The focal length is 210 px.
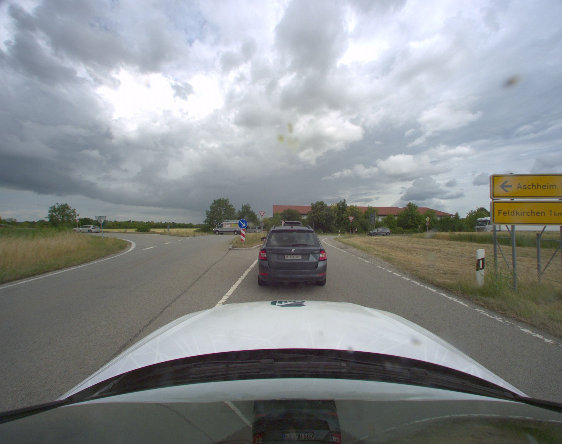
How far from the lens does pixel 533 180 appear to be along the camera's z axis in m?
5.15

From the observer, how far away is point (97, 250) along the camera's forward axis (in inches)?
508

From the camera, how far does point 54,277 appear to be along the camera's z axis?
20.3 feet

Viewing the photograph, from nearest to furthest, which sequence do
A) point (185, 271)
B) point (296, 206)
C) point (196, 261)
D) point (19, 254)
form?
point (185, 271), point (196, 261), point (19, 254), point (296, 206)

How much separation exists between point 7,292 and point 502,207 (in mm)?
12013

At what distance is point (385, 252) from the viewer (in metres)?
12.7

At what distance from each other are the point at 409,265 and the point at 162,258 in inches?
404

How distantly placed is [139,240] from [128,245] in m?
5.38

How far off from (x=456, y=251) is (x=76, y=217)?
68731 mm

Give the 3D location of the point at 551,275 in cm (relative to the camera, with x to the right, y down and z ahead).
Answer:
(911, 184, 720)

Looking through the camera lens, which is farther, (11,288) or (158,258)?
(158,258)

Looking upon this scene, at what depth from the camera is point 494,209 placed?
524 cm

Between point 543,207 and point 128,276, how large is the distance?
441 inches

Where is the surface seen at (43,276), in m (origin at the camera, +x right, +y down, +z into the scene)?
(-7.28, 1.67, 6.35)

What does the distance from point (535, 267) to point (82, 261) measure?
735 inches

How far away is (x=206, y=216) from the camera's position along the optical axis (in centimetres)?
5125

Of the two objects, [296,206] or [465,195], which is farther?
[296,206]

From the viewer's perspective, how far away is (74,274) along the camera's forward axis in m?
6.67

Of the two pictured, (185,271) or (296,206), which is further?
(296,206)

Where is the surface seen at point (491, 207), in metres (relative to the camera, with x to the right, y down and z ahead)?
(5.17, -0.33, 5.26)

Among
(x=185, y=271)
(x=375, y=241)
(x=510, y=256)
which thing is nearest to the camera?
(x=185, y=271)

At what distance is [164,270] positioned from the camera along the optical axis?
22.3 ft

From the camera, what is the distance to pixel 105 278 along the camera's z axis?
5.98 metres
